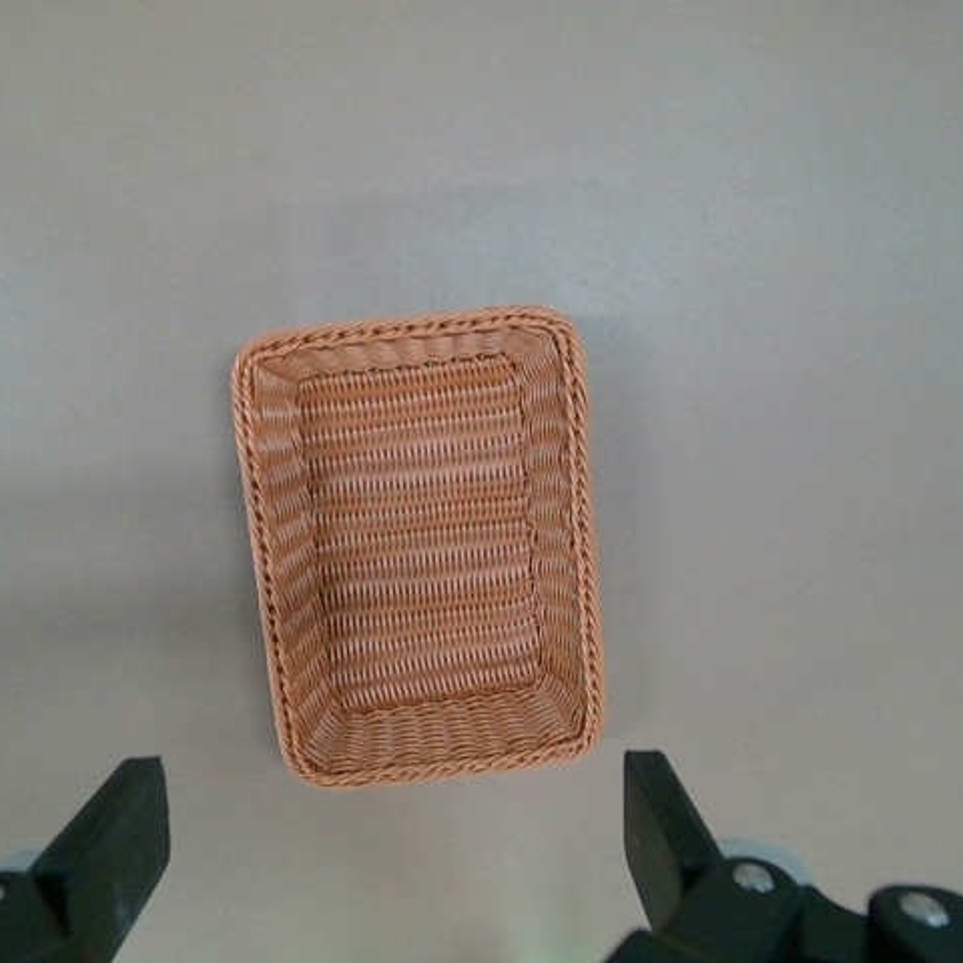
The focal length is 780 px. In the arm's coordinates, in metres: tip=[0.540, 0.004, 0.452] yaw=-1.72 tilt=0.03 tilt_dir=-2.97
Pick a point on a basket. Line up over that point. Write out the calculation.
Basket: at (414, 446)
Going straight down, the gripper lands at: (422, 477)
Offset right in the picture ~ -0.006 m
Offset up in the picture ~ 0.024 m
Picture right, in the arm's axes = (cos(yaw), sin(yaw)) = (cos(-1.72), sin(-1.72)) = (-0.149, -0.989)
Picture up, in the arm's axes = (-sin(yaw), cos(yaw)) = (0.989, -0.149)
Move = offset right * picture right + offset up * picture up = -0.006 * (-0.149, -0.989) + 0.024 * (0.989, -0.149) = (0.025, 0.002) m
Goal = tip + move = (0.540, 0.004) + (0.025, 0.002) = (0.565, 0.006) m
Distance to move = sqrt(0.025**2 + 0.002**2) = 0.025 m
Lined up already (within 0.02 m)? 0.025 >= 0.02, so no
